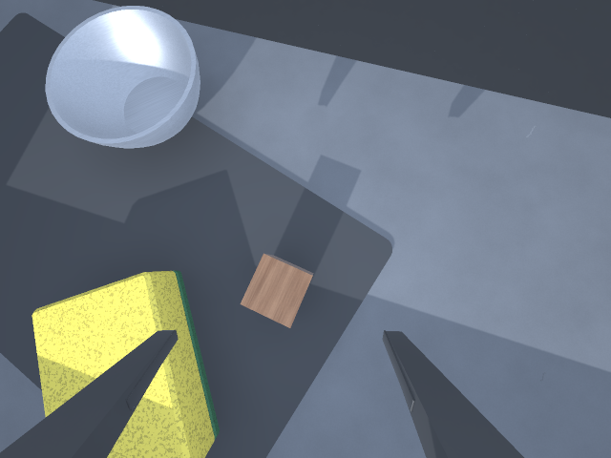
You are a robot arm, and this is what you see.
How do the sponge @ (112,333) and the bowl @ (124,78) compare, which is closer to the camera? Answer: That's the sponge.
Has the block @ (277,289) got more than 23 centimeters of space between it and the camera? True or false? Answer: False
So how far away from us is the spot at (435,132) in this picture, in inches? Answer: Close to 6.7 inches.
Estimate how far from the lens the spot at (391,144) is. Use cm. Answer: 16.9 centimeters from the camera.
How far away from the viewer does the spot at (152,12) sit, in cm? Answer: 15.1 centimeters from the camera.
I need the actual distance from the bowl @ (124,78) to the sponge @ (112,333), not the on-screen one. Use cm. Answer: Roughly 18.5 centimeters in a straight line.
